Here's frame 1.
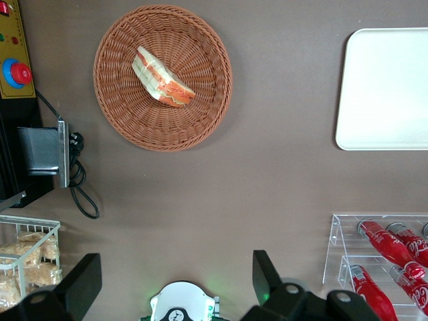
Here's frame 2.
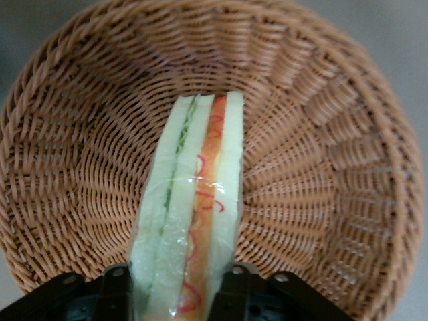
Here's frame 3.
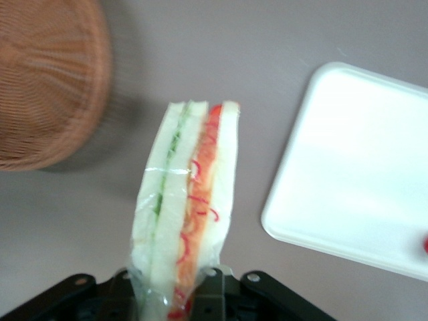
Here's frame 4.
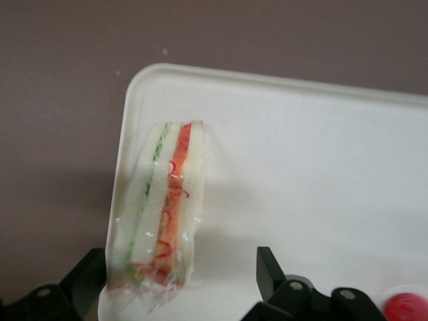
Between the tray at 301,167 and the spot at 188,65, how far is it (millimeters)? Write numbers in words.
One hundred forty-five millimetres
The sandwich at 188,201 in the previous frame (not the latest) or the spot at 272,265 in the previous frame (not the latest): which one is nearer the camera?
The sandwich at 188,201 in the previous frame (not the latest)
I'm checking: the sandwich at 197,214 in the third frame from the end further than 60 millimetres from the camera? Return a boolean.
True
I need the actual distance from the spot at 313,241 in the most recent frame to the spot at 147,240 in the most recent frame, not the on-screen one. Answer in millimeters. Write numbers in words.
One hundred fifty-nine millimetres
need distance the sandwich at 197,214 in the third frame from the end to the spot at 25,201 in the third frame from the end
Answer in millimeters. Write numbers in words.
One hundred fifty millimetres
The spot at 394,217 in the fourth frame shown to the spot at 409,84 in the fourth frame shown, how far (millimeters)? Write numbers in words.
One hundred twenty-six millimetres
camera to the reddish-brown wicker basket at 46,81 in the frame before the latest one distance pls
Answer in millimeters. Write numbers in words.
Three hundred fifty-one millimetres
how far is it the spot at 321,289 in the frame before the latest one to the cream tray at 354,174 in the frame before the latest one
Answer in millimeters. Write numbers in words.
Two hundred eight millimetres
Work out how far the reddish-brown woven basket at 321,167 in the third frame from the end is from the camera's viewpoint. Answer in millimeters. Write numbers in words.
Two hundred two millimetres
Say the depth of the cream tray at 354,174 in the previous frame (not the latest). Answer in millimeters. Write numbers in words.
Three hundred eighty-one millimetres
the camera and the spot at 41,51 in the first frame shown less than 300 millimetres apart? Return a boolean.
False
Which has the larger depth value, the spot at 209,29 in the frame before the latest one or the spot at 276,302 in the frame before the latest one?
The spot at 209,29 in the frame before the latest one
